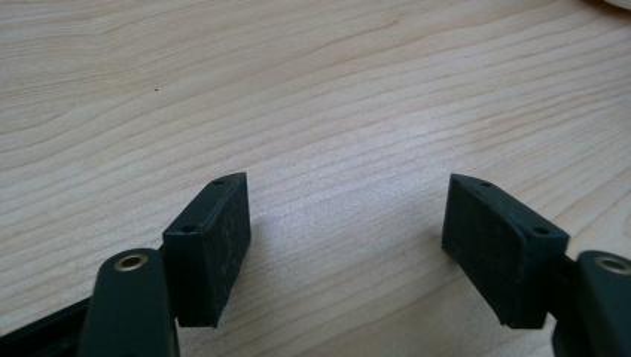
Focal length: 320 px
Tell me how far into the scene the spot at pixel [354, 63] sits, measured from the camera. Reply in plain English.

The spot at pixel [354, 63] sits 14.8 centimetres from the camera.

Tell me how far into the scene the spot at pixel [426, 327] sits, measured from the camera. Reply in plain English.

The spot at pixel [426, 327] sits 9.3 centimetres from the camera.

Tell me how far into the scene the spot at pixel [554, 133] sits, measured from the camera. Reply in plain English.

The spot at pixel [554, 133] sits 12.8 centimetres from the camera.

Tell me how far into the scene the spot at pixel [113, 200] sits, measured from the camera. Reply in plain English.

The spot at pixel [113, 200] sits 11.3 centimetres from the camera.

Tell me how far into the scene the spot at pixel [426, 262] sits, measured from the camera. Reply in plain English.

The spot at pixel [426, 262] sits 10.2 centimetres from the camera.

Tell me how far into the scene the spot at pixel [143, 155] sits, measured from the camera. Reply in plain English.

The spot at pixel [143, 155] sits 12.2 centimetres from the camera.

